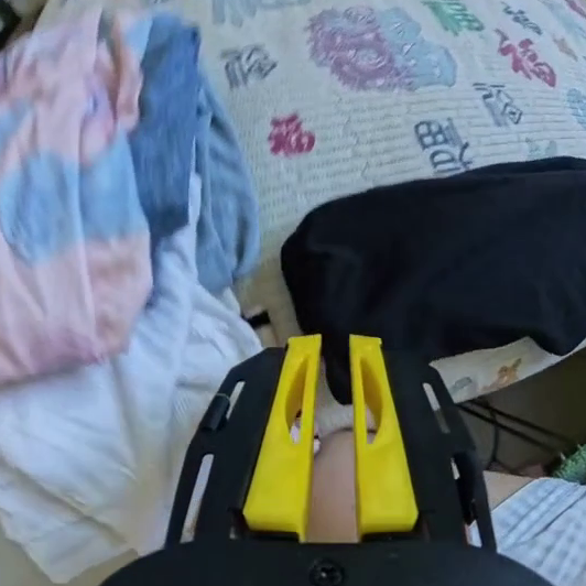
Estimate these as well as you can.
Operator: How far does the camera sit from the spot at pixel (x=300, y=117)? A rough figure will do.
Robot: 29 centimetres.
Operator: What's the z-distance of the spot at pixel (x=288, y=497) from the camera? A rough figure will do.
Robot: 6 centimetres.
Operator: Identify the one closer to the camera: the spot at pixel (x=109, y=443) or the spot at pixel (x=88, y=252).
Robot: The spot at pixel (x=88, y=252).
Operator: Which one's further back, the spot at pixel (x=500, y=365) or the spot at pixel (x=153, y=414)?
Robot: The spot at pixel (x=500, y=365).
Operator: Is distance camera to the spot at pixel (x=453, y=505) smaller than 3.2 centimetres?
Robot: Nope.
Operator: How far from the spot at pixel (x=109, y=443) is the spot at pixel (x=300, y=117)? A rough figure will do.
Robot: 31 centimetres.
